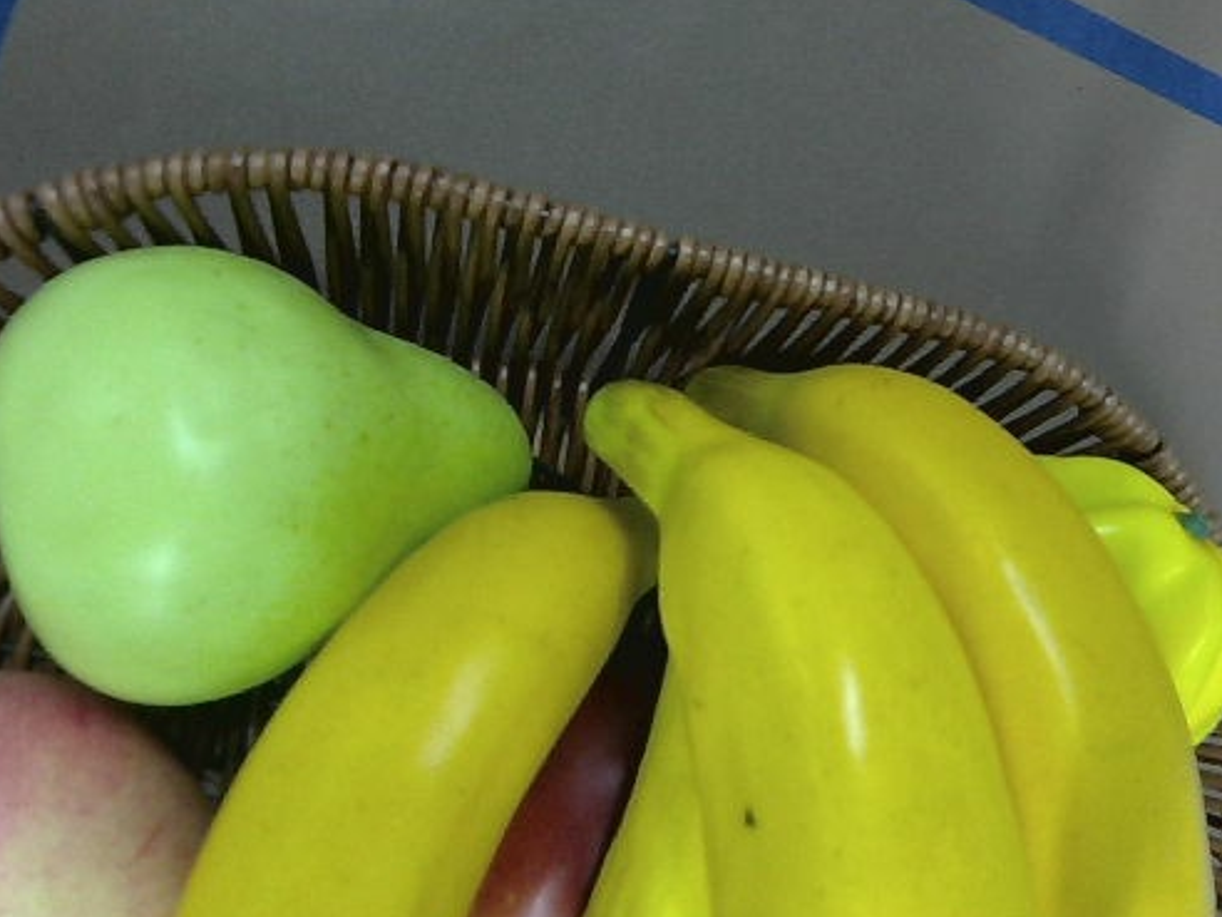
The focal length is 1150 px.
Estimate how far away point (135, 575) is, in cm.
15.9
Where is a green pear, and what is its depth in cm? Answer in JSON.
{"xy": [214, 453], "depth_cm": 15.9}
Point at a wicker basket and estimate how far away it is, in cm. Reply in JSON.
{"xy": [562, 299], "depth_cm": 21.5}
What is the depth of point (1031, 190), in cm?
26.2
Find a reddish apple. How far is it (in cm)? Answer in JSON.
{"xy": [58, 821], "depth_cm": 16.8}
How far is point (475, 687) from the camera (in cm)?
15.7
